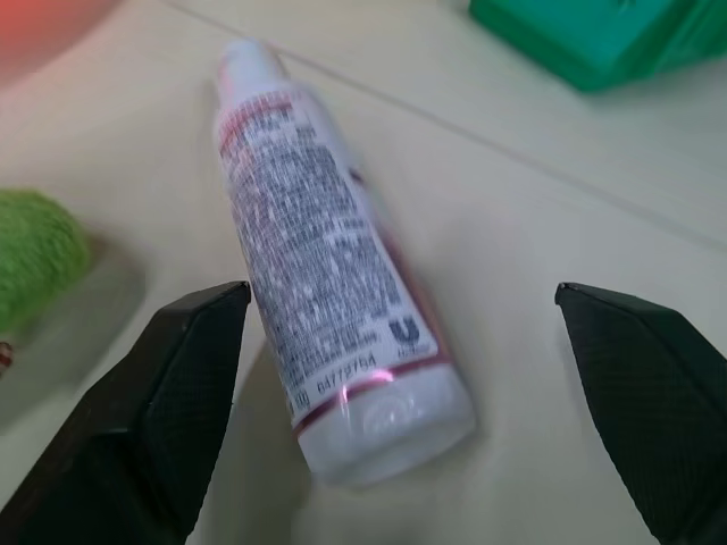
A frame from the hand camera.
Relative to the camera, the white tube near x=324, y=319 sits at a depth of 85 mm.
The surface at x=51, y=307 has a depth from the camera of 108 mm.
The estimated depth of the surface at x=403, y=403 from the camera is 76 mm.
The distance separating the white tube near x=324, y=319 and the surface at x=259, y=236 is roughly 29 mm.
For the surface at x=634, y=464 versus the surface at x=489, y=459, the deeper object is the surface at x=489, y=459.
